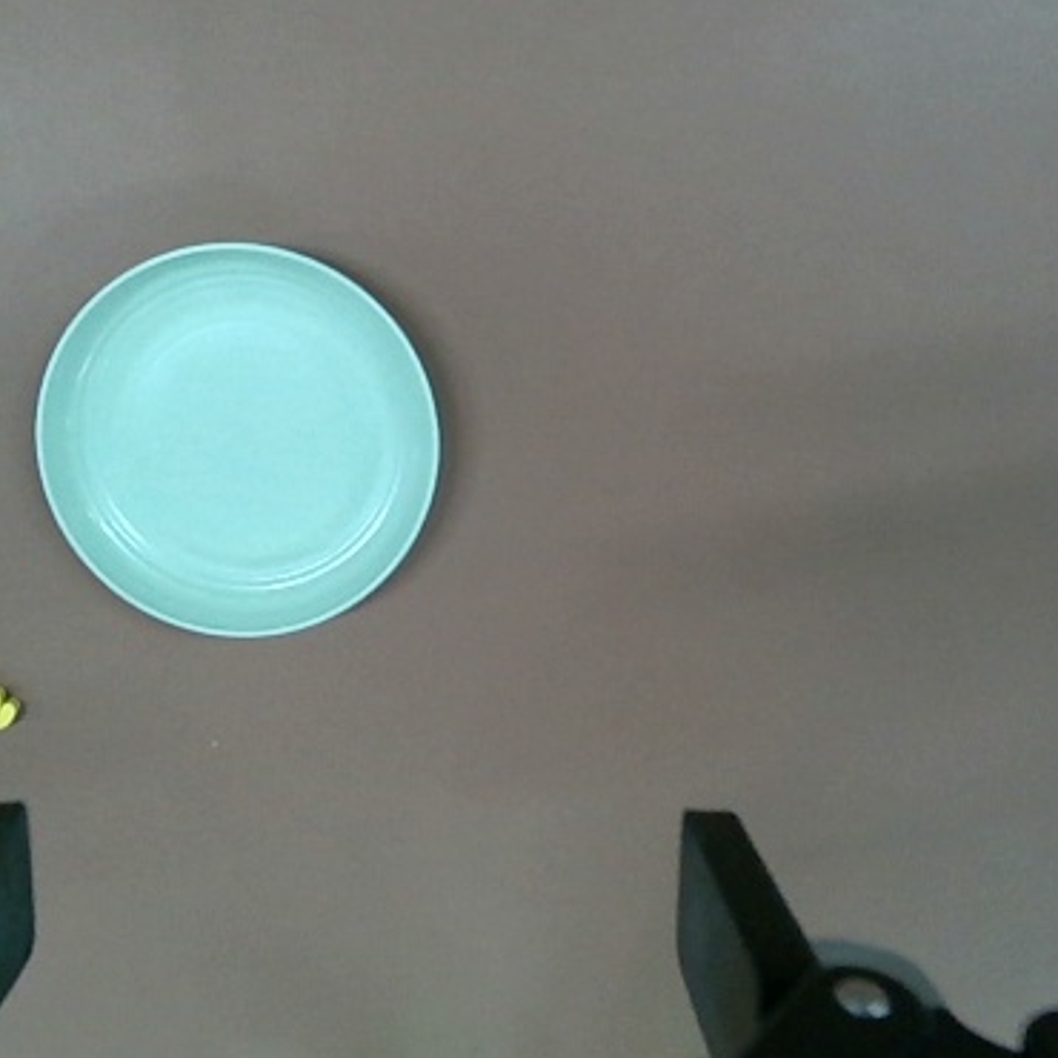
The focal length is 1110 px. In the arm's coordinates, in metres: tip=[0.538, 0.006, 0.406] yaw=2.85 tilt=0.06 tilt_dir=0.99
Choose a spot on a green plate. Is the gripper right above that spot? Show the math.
Green plate: at (238, 438)
Going straight down, the gripper lands at: (422, 417)
Offset right in the picture ≈ -0.095 m
Offset up in the picture ≈ -0.012 m
Picture right, in the arm's axes = (cos(yaw), sin(yaw)) = (cos(2.85), sin(2.85)) = (-0.958, 0.287)
Picture up, in the arm's axes = (-sin(yaw), cos(yaw)) = (-0.287, -0.958)
Move = offset right · picture right + offset up · picture up = -0.095 · (-0.958, 0.287) + (-0.012) · (-0.287, -0.958) = (0.094, -0.016) m
Target = tip + move = (0.538, 0.006) + (0.094, -0.016) = (0.632, -0.010) m
Distance to move = √(0.094² + (-0.016)²) = 0.095 m
Lined up (within 0.02 m)? 0.095 ≥ 0.02, so no
